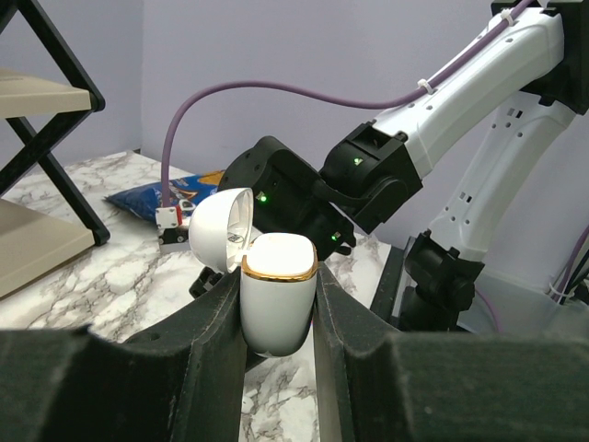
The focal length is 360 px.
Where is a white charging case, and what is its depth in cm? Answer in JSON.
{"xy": [279, 262], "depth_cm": 10.8}
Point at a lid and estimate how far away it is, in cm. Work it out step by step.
Position in the image: (219, 229)
Edges: (220, 191), (220, 271)
Span in the image = 271 - 191 = 80 px
Physical span ≈ 2.7 cm
Depth = focal length * physical span / span in the image = 360 * 2.7 / 80 = 12.2 cm
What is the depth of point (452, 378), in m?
0.03
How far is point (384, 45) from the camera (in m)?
0.68
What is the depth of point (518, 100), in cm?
38.2
